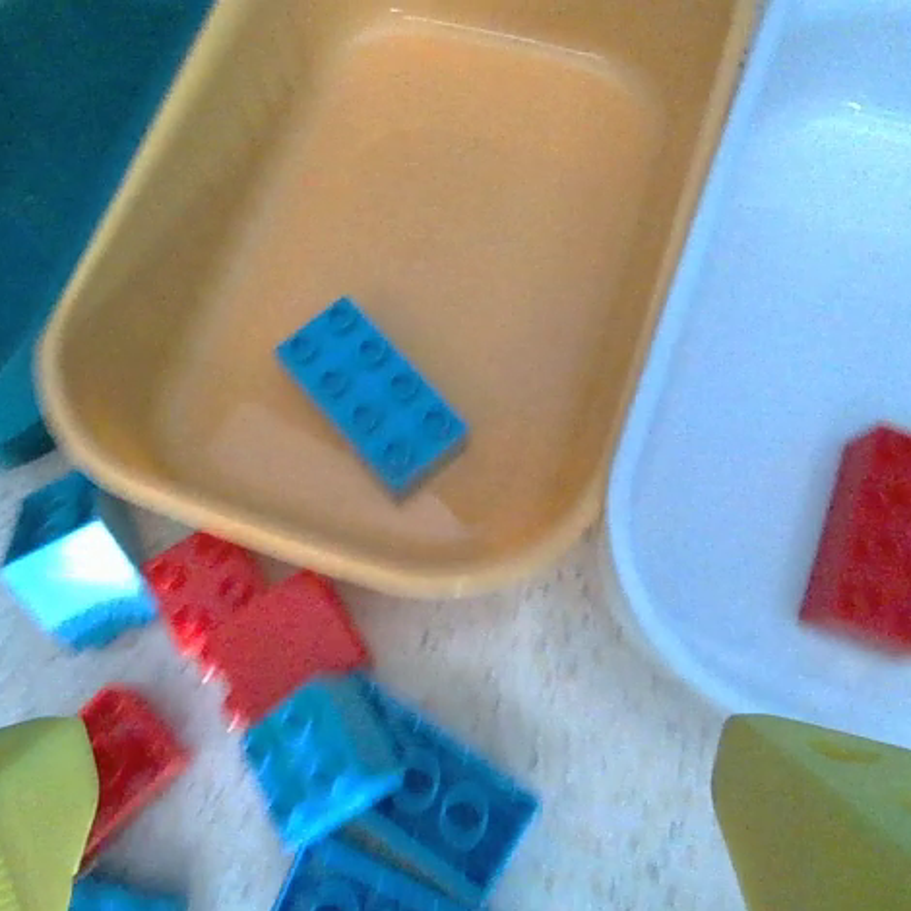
Pushed sideways the short way to the frame's border, which border does the red lego at (x=902, y=502) hit, left or right?
Right.
When swapping the small blue brick at (x=320, y=754) and the red lego at (x=902, y=502), which object travels toward the right of the frame: the red lego at (x=902, y=502) or the small blue brick at (x=320, y=754)?
The small blue brick.
Sweeping across the picture rightward, which of the small blue brick at (x=320, y=754) or the light blue lego at (x=70, y=561) gets touched first?
The light blue lego.
